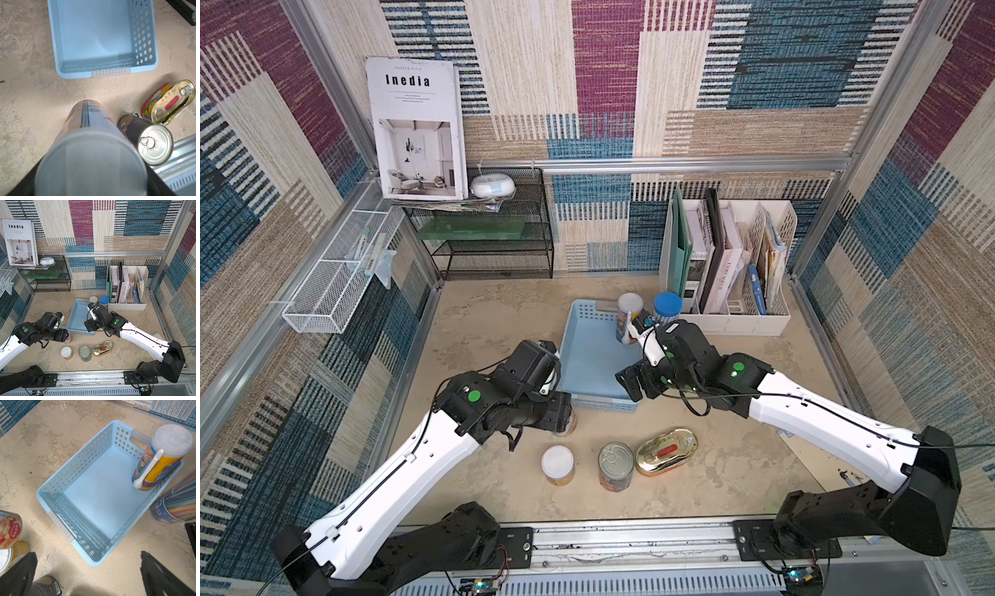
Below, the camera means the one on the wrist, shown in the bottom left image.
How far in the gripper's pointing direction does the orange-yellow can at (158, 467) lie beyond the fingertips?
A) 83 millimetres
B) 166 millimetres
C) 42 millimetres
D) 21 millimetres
B
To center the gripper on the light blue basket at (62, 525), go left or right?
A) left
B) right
A
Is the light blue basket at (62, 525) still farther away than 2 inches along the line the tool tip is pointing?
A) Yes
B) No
A
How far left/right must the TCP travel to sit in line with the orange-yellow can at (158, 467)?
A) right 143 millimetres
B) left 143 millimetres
A
